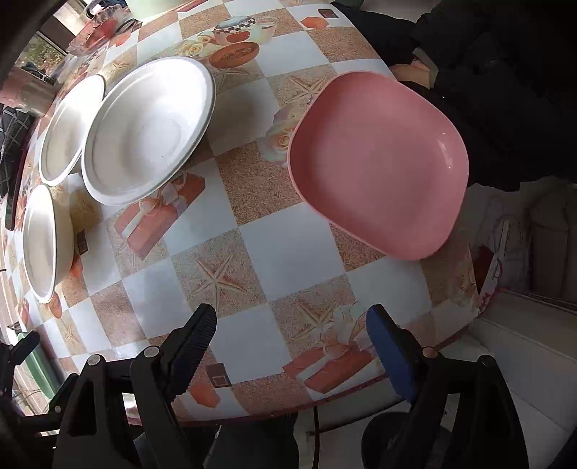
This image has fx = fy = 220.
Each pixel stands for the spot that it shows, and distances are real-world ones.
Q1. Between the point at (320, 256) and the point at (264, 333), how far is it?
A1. About 90 mm

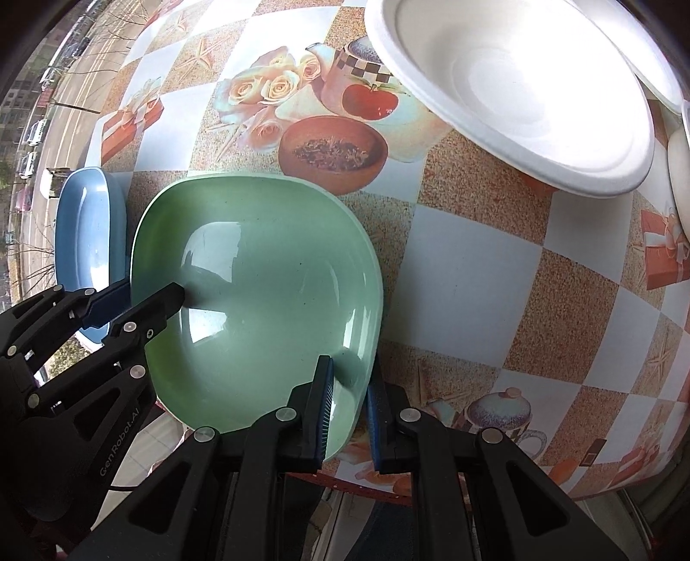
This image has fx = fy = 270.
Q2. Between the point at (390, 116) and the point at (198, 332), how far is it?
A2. About 151 mm

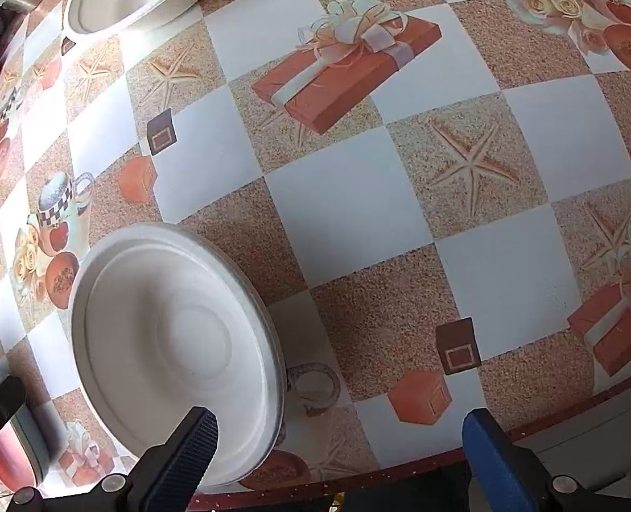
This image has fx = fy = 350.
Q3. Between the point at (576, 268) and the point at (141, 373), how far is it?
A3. About 254 mm

